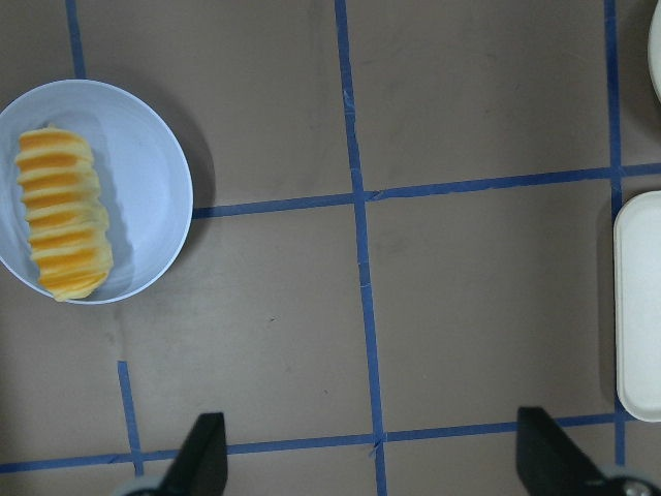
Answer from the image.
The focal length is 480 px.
1. Depth reading at pixel column 389, row 130 (centimeters)?
44.2 cm.
2. How far is pixel column 426, row 23 from where the picture was taken (centimeters)?
43.0 cm.
3. How far is pixel column 91, row 140 to pixel column 83, row 207 (centimeters)?
7.0 cm.
4. Could you estimate how far pixel column 472, row 53 is from the camera (centimeters)?
43.2 cm.
5. Tell me the distance between the camera and pixel column 28, row 302. Give it in centimeters.
47.2 cm.
6. Depth to pixel column 83, row 207, please. Give it in centimeters.
42.1 cm.
